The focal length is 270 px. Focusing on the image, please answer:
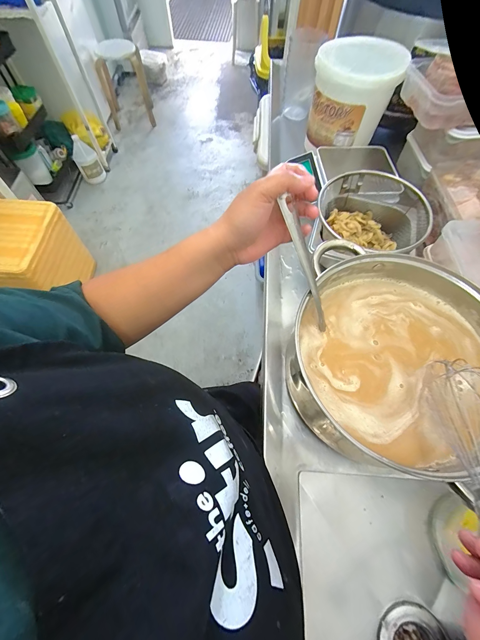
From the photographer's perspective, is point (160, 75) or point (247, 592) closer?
point (247, 592)

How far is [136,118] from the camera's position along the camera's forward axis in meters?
1.96

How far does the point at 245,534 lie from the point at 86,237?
1.77m

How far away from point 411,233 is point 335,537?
55.1cm

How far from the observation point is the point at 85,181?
167.8 centimetres

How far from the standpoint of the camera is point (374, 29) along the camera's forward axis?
21.09 inches

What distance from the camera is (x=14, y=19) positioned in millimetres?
1127

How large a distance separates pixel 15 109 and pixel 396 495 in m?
2.02

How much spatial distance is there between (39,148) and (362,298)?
6.265 ft

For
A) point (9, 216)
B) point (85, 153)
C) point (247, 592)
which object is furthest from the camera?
point (85, 153)

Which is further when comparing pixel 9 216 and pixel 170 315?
pixel 9 216

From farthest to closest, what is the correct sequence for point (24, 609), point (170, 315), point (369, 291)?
point (369, 291)
point (170, 315)
point (24, 609)

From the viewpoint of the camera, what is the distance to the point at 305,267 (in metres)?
0.31

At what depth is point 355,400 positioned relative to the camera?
307 millimetres

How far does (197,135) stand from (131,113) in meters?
0.54

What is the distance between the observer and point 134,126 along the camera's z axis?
1.94 meters

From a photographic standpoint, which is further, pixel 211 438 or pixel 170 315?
pixel 170 315

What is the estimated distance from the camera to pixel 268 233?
0.30m

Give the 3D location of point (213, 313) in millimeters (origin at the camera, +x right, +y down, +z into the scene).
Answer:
(-139, -35, 1392)

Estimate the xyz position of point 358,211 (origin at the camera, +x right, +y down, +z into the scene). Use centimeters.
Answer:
(22.4, -20.5, 50.4)

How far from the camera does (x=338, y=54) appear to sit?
518 millimetres

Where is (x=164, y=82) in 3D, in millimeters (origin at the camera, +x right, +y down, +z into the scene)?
(-611, -1912, 2150)

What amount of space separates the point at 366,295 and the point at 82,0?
245.8cm
